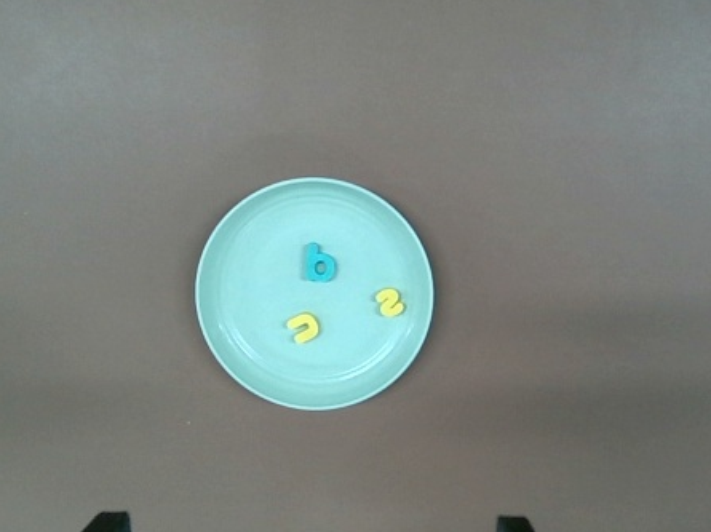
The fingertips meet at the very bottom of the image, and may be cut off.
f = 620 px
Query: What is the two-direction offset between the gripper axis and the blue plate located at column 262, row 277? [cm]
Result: 6.9 left; 4.0 up
